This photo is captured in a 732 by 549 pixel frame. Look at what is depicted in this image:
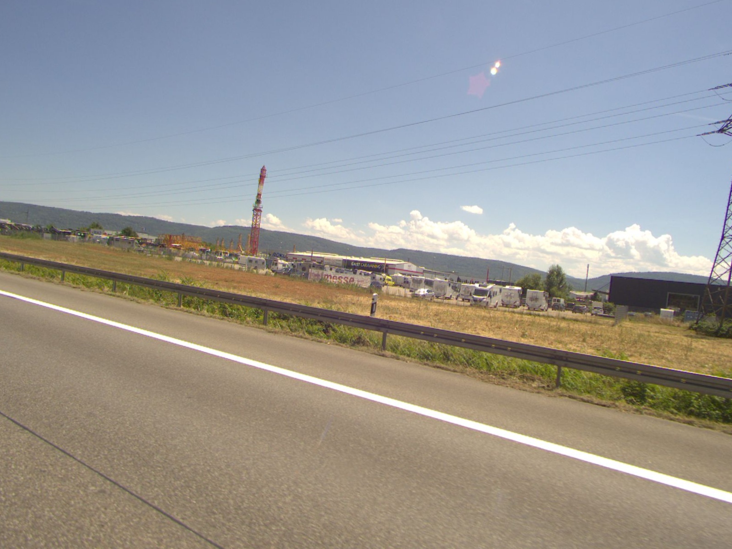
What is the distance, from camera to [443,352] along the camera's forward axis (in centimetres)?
1281

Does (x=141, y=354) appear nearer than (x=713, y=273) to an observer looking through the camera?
Yes

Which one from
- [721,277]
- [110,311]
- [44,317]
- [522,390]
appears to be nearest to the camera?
[522,390]

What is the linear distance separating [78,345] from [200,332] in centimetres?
315

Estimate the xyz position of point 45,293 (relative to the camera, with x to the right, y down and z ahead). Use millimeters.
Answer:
(-10013, 590, 14507)

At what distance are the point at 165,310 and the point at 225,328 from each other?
338 centimetres

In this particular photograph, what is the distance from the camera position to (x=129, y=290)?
19.9m

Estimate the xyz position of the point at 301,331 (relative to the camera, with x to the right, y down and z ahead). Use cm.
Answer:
(-174, 152, 1234)

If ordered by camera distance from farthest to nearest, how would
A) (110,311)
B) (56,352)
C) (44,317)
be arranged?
(110,311) > (44,317) > (56,352)

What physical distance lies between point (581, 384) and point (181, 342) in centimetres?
903

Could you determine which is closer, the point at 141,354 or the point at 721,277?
the point at 141,354

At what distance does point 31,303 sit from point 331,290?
2778 centimetres

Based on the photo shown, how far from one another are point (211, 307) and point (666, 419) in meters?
14.3

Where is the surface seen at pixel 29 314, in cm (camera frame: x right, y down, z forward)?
(-713, 82, 983)

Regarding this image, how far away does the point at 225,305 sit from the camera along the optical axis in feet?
52.8

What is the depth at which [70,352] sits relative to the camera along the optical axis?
6.71 meters

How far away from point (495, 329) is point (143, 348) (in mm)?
15776

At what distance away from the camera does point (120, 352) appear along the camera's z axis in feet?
23.7

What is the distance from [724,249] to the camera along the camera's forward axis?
49284mm

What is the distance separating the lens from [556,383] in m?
8.79

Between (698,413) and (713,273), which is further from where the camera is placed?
(713,273)

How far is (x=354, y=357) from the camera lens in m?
9.45

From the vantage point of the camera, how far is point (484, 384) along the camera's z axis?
8190 millimetres
